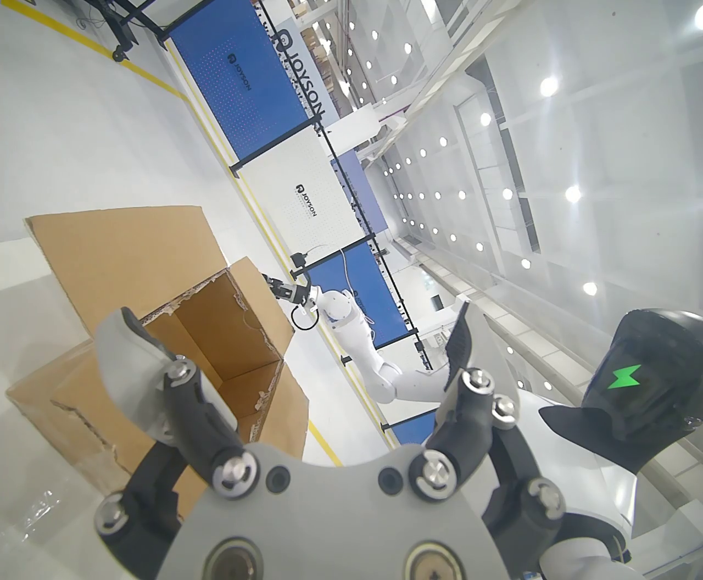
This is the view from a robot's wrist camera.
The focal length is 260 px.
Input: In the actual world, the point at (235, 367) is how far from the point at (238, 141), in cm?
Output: Somewhere around 310.9 cm.
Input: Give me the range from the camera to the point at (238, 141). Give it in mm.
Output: Depth: 2897 mm.
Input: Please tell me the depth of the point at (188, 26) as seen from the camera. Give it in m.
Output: Roughly 2.528 m from the viewpoint.
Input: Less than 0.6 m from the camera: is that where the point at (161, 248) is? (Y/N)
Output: Y
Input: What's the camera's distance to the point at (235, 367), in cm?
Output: About 57.5 cm.
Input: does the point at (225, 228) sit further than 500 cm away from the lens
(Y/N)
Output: N
